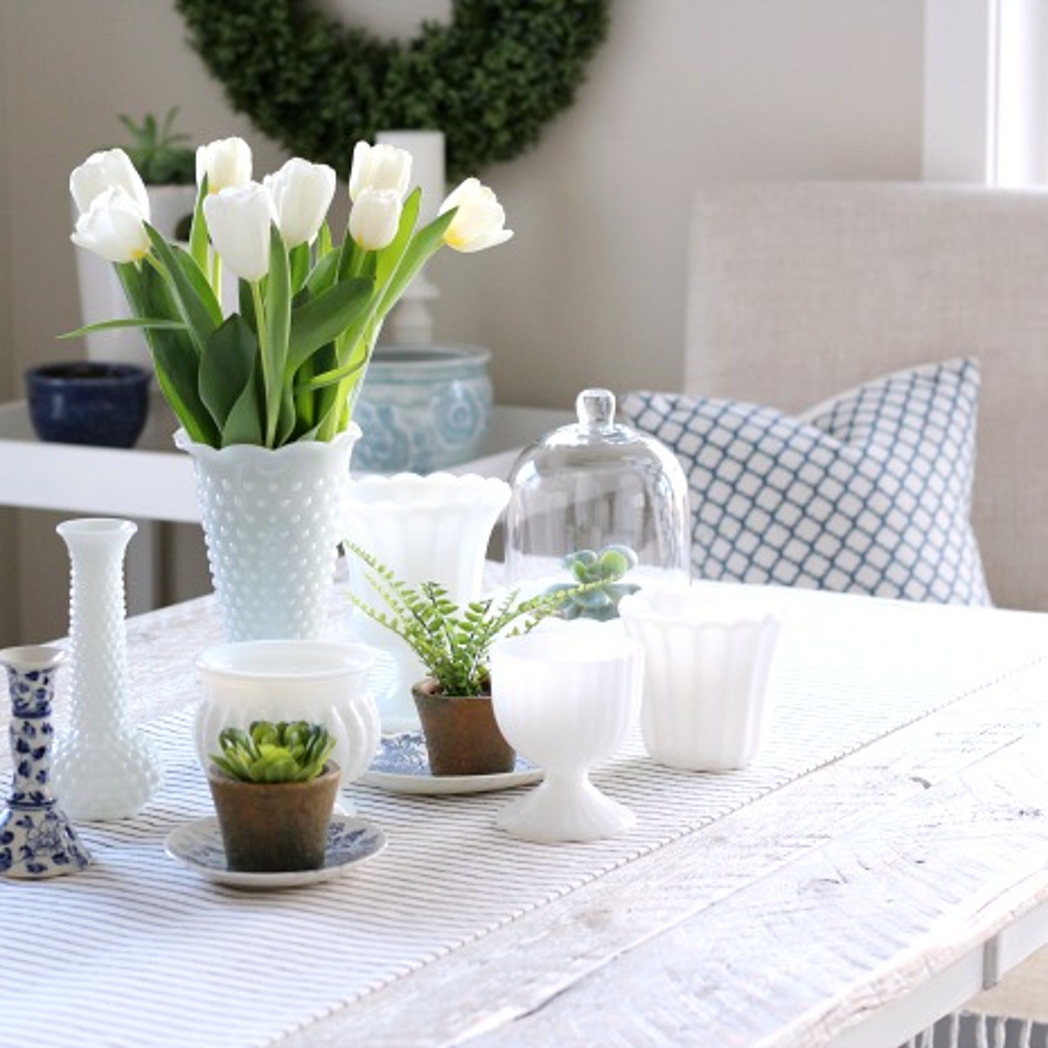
Of the two, the blue patterned pillow at 835,483 and the white tulip bouquet at 276,273, which is closest to the camera?
the white tulip bouquet
Check the length of the tall white bud vase at 100,686. (Unit: meters)
0.2m
how long the white tulip bouquet at 276,273 in real life
(Unit: meters)
0.3m
